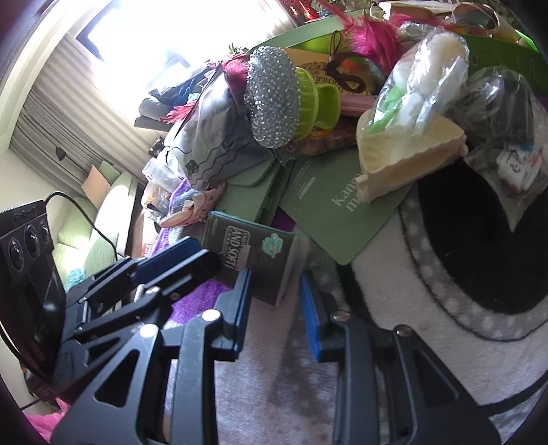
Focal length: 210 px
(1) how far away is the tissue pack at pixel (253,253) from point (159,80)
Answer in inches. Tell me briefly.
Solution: Close to 98.9 inches.
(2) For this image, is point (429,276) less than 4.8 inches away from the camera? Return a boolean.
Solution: True
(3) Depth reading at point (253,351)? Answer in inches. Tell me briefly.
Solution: Roughly 4.3 inches.
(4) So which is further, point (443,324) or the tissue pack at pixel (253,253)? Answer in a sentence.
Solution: The farther one is the tissue pack at pixel (253,253).
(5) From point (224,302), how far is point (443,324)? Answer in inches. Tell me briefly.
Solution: Roughly 4.0 inches in a straight line.
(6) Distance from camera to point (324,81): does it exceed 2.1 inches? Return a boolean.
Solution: True
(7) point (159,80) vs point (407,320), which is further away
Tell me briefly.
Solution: Farther: point (159,80)
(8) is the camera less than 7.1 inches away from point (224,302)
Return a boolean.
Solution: True
